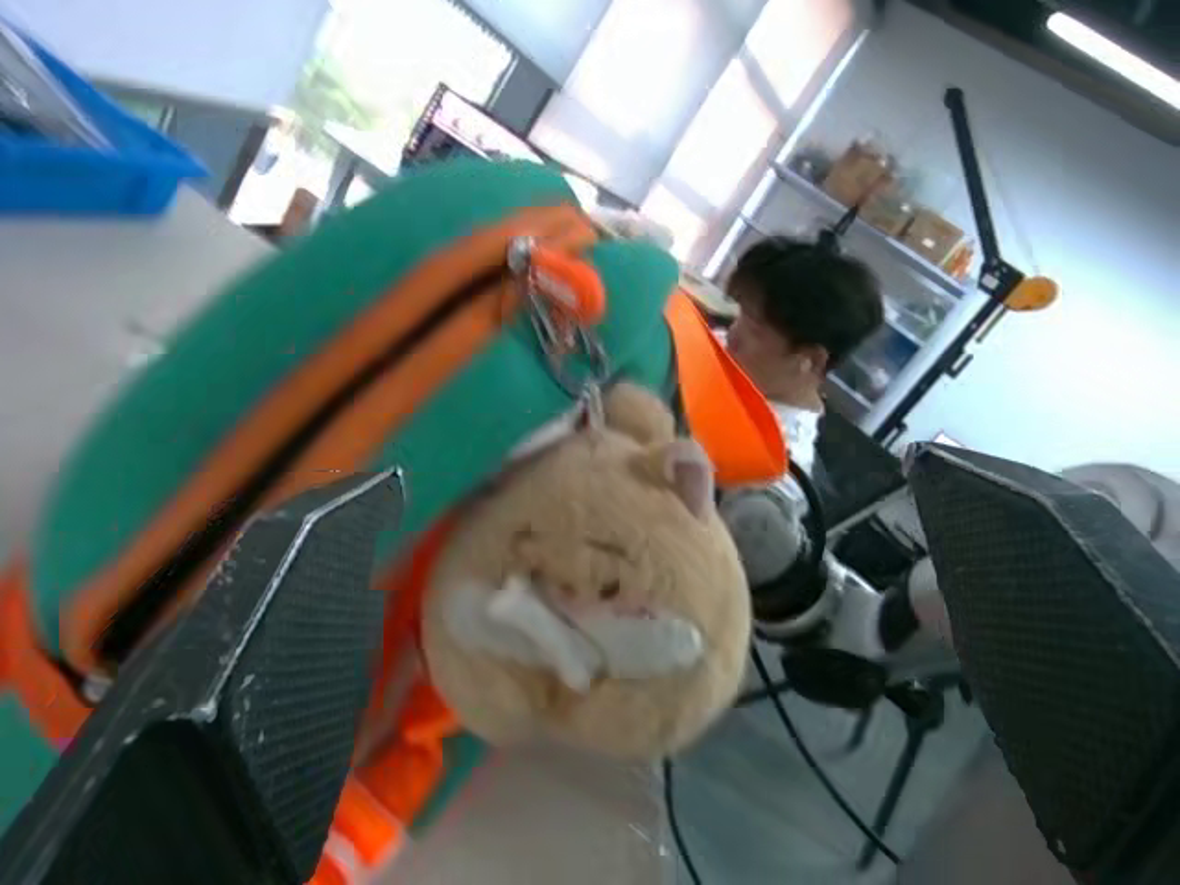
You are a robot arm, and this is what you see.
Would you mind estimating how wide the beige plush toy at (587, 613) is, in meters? About 0.09 m
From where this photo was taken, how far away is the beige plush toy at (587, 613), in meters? About 0.18 m
